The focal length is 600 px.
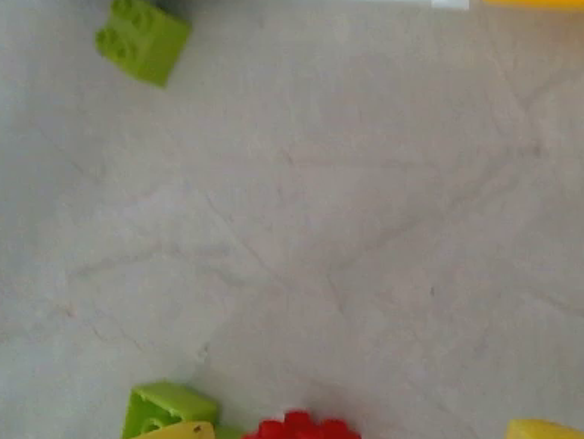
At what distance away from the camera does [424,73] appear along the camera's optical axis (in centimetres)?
21.1

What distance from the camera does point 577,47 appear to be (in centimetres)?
18.3

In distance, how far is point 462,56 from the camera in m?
0.204

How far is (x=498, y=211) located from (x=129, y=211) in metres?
0.175

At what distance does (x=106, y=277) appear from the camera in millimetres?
296

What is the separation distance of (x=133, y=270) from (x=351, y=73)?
13.8cm

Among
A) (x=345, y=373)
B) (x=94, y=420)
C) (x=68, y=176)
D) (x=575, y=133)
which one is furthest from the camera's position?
(x=68, y=176)

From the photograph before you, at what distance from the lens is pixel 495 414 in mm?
188

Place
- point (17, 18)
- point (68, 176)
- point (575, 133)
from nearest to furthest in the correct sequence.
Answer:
1. point (575, 133)
2. point (68, 176)
3. point (17, 18)

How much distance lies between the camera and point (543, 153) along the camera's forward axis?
18.6 cm

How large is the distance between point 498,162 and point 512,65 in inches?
1.29

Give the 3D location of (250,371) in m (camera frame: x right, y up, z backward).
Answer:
(-0.016, -0.062, -0.245)

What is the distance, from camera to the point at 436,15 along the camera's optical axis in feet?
0.690

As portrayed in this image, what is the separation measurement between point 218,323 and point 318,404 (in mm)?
57

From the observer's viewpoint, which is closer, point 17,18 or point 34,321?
point 34,321

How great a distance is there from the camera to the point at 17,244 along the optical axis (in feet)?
1.105

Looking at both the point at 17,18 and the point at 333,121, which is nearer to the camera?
the point at 333,121

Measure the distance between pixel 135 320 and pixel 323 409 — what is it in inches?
4.15

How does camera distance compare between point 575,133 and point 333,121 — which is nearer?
point 575,133

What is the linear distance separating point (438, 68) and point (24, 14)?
252 millimetres

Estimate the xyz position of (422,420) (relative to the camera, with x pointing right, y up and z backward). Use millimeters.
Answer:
(46, -70, -202)

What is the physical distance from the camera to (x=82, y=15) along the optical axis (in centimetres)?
32.0

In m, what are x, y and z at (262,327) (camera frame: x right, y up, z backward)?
(-0.011, -0.044, -0.243)
